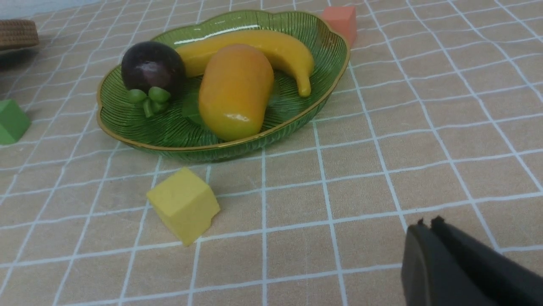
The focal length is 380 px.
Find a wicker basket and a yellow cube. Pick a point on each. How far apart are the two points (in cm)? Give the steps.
Wicker basket: at (18, 29), depth ≈ 51.2 cm
Yellow cube: at (181, 198), depth ≈ 26.3 cm
Gap in the image plane ≈ 34.5 cm
Depth gap = 51.2 - 26.3 = 24.9 cm
Straight-line distance = sqrt(gap in the image plane^2 + depth gap^2) = sqrt(34.5^2 + 24.9^2) = 42.5 cm
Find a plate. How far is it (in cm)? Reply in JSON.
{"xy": [170, 134], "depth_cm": 37.6}
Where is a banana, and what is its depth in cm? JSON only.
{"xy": [287, 53], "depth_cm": 38.5}
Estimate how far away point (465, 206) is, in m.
0.261
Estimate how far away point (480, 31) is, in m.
0.419
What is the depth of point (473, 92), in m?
0.347
